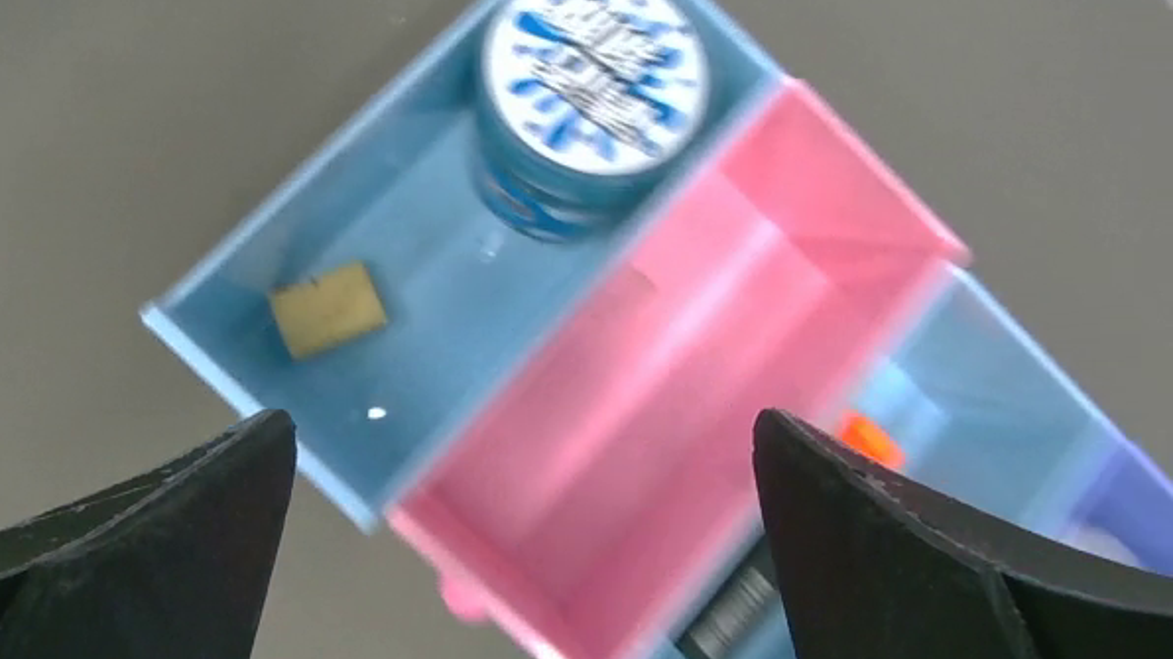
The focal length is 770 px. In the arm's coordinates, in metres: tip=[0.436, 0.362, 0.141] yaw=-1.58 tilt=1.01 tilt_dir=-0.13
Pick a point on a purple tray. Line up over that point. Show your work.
Purple tray: at (1132, 502)
Going straight down, the gripper lands at: (488, 424)
Error right in the image ≈ 0.207 m
Error up in the image ≈ -0.024 m
Image right, in the arm's axes = (cos(yaw), sin(yaw)) = (cos(-1.58), sin(-1.58)) = (-0.009, -1.000)
Image up, in the arm's axes = (-sin(yaw), cos(yaw)) = (1.000, -0.009)
Move = error right × image right + error up × image up = 0.207 × (-0.009, -1.000) + (-0.024) × (1.000, -0.009) = (-0.026, -0.207) m
Goal = tip + move = (0.436, 0.362) + (-0.026, -0.207) = (0.410, 0.155) m
Length of the move = √((-0.026)² + (-0.207)²) = 0.209 m
Lined up already (within 0.02 m)? 0.209 ≥ 0.02, so no
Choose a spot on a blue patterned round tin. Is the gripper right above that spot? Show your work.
Blue patterned round tin: at (593, 59)
Going straight down, the gripper lands at: (488, 424)
Error right in the image ≈ 0.026 m
Error up in the image ≈ 0.098 m
Image right, in the arm's axes = (cos(yaw), sin(yaw)) = (cos(-1.58), sin(-1.58)) = (-0.009, -1.000)
Image up, in the arm's axes = (-sin(yaw), cos(yaw)) = (1.000, -0.009)
Move = error right × image right + error up × image up = 0.026 × (-0.009, -1.000) + 0.098 × (1.000, -0.009) = (0.098, -0.027) m
Goal = tip + move = (0.436, 0.362) + (0.098, -0.027) = (0.534, 0.335) m
Length of the move = √(0.098² + (-0.027)²) = 0.102 m
Lined up (within 0.02 m)? 0.102 ≥ 0.02, so no
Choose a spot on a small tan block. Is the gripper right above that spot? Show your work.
Small tan block: at (327, 311)
Going straight down, the gripper lands at: (488, 424)
Error right in the image ≈ -0.044 m
Error up in the image ≈ 0.036 m
Image right, in the arm's axes = (cos(yaw), sin(yaw)) = (cos(-1.58), sin(-1.58)) = (-0.009, -1.000)
Image up, in the arm's axes = (-sin(yaw), cos(yaw)) = (1.000, -0.009)
Move = error right × image right + error up × image up = -0.044 × (-0.009, -1.000) + 0.036 × (1.000, -0.009) = (0.036, 0.044) m
Goal = tip + move = (0.436, 0.362) + (0.036, 0.044) = (0.472, 0.406) m
Length of the move = √(0.036² + 0.044²) = 0.057 m
Lined up (within 0.02 m)? 0.057 ≥ 0.02, so no
